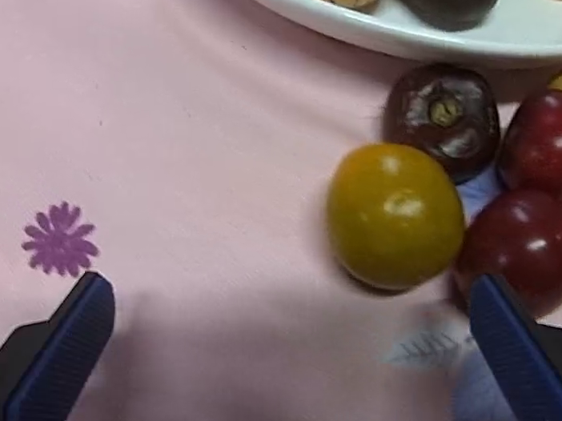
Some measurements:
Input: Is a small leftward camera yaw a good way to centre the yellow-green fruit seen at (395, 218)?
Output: no
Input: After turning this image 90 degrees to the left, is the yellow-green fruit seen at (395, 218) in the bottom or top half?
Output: top
